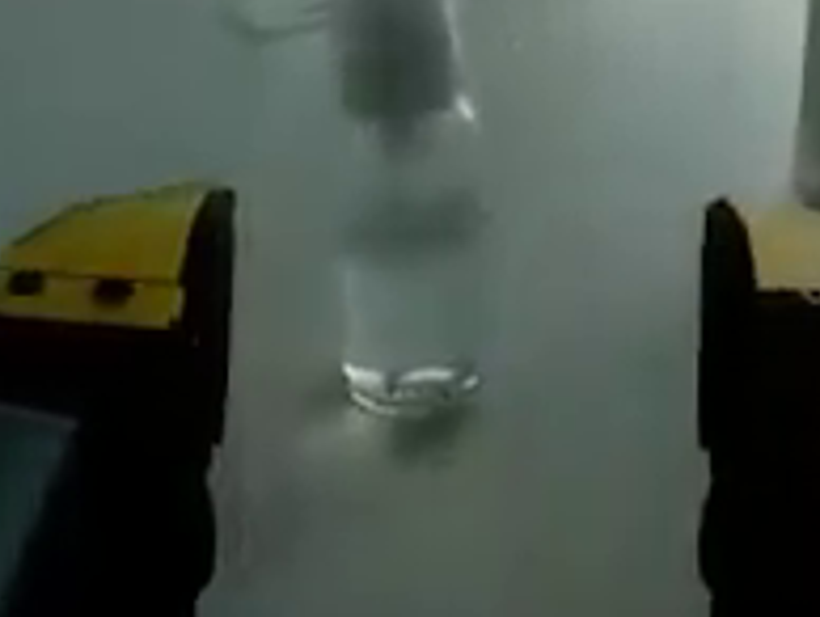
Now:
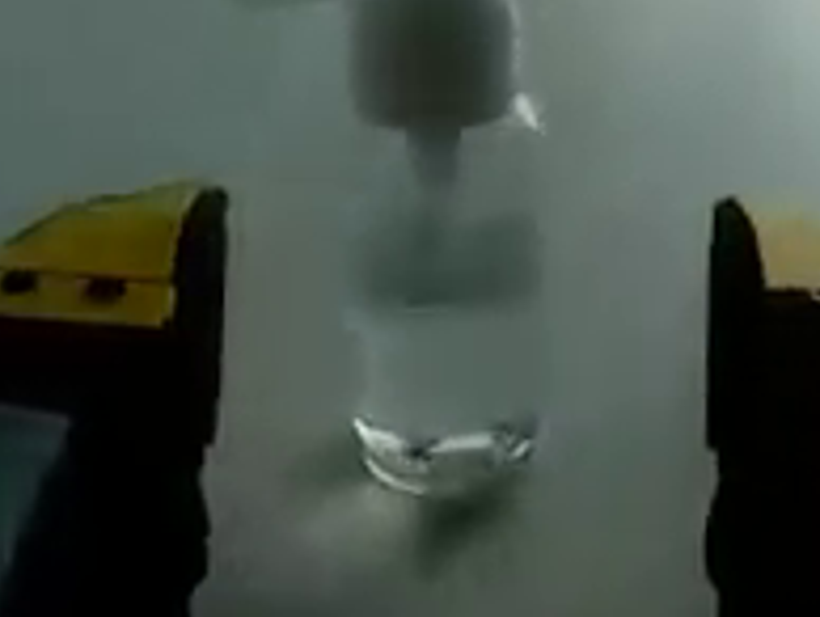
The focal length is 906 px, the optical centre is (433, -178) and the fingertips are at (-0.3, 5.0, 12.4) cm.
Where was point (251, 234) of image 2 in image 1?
[256, 234]
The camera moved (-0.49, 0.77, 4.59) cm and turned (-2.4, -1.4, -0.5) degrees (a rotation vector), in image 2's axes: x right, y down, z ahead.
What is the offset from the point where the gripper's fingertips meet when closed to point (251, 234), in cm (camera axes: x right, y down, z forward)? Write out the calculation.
Same point in image 1: (256, 234)
Lens distortion: too large to triangulate
Estimated depth ≈ 20.4 cm
Right of the camera ≈ -4.5 cm
Down from the camera ≈ 10.2 cm
Offset = (right, down, depth) - fingertips = (-4.5, 10.2, 20.4) - (-0.3, 5.0, 12.4) = (-4.2, 5.2, 8.0) cm
Would closing now pinch that exact spot? no
